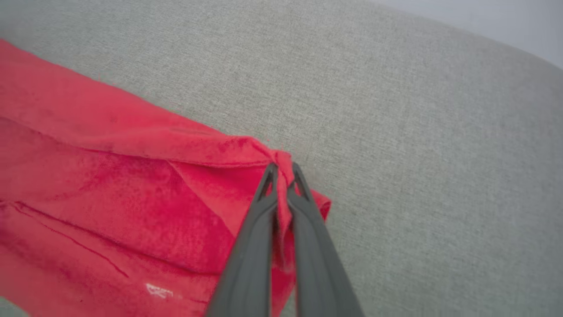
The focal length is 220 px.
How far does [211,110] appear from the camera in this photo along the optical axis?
18.4cm

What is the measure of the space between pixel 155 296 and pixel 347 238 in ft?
0.433

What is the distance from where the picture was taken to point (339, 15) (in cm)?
24.8

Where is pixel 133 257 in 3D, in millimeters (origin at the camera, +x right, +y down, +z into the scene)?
(-98, 69, 140)

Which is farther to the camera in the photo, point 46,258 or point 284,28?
point 284,28

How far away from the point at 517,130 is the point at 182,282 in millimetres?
311

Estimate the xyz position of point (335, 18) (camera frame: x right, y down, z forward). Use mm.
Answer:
(64, -157, 243)

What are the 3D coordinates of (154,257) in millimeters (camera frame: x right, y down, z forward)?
(-85, 69, 142)

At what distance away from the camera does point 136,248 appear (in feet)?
0.471

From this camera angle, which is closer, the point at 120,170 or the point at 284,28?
the point at 120,170

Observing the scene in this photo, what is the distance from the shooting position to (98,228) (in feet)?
0.482

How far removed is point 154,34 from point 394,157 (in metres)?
0.262

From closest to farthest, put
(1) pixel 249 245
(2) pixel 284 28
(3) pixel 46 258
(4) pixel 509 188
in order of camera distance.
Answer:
(1) pixel 249 245 → (3) pixel 46 258 → (4) pixel 509 188 → (2) pixel 284 28

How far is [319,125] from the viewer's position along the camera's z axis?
0.182m

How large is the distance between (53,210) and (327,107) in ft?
0.753

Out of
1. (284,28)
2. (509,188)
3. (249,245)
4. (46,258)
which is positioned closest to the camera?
(249,245)

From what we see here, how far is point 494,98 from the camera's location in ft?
0.673

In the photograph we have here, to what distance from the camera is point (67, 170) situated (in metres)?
0.162

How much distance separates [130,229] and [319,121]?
0.164 m

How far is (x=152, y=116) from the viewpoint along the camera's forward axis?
6.57 inches

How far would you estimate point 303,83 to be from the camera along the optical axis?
0.649ft

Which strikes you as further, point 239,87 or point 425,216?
point 239,87

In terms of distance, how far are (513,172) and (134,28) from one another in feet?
1.280
